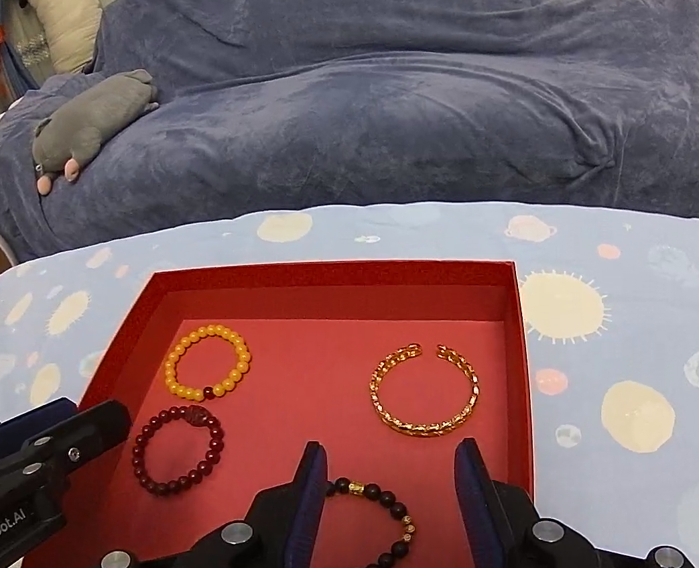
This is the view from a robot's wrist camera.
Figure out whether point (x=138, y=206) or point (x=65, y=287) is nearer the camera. Of point (x=65, y=287) and point (x=138, y=206), the one in front from the camera's view is point (x=65, y=287).
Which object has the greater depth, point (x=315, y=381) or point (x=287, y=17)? Measured from the camera, the farther of point (x=315, y=381) and point (x=287, y=17) is point (x=287, y=17).
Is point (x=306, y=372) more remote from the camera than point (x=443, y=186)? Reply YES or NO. NO.
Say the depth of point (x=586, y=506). The distance from the camera to point (x=586, y=506) is 15.3 cm.
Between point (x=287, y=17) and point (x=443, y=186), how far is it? A straight line from point (x=443, y=186) to point (x=287, y=17) would be 71.8 cm long.
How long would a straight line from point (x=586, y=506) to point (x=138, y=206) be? Going straight from point (x=586, y=506) to point (x=138, y=206) covers 96.4 cm.
